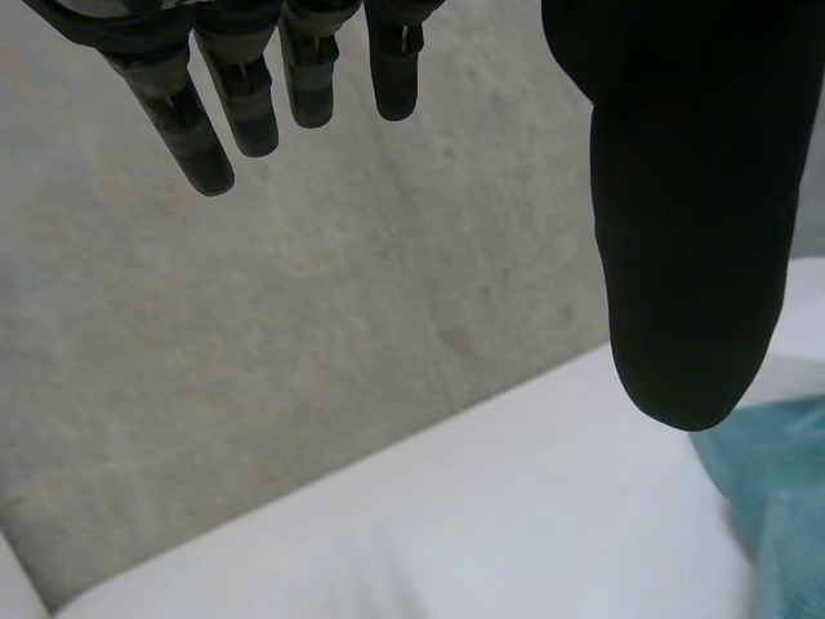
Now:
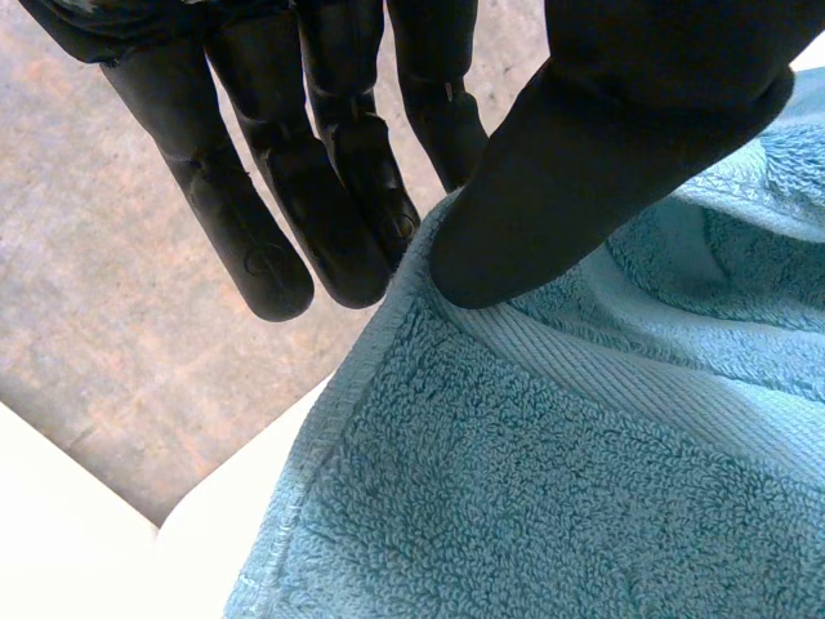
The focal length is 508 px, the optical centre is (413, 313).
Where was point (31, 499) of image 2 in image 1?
out of view
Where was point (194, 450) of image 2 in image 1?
[116, 543]
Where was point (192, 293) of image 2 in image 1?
[170, 394]
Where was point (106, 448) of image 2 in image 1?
[34, 519]
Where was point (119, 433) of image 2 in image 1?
[52, 508]
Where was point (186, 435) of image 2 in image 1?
[115, 526]
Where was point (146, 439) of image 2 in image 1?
[76, 520]
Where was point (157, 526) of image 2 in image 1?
[51, 612]
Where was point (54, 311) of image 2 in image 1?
[41, 379]
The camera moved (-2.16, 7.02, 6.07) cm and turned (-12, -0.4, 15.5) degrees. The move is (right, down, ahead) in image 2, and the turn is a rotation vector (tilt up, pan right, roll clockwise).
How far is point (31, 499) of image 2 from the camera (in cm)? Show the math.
Match in image 1: out of view, so can't triangulate
Estimated depth ≈ 47.9 cm
